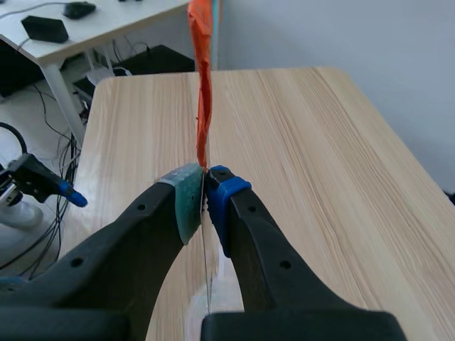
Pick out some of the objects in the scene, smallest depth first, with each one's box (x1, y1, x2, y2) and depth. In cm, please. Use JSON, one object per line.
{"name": "black box", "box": [21, 16, 69, 43], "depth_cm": 71.0}
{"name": "white desk", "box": [0, 0, 189, 144], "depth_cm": 83.6}

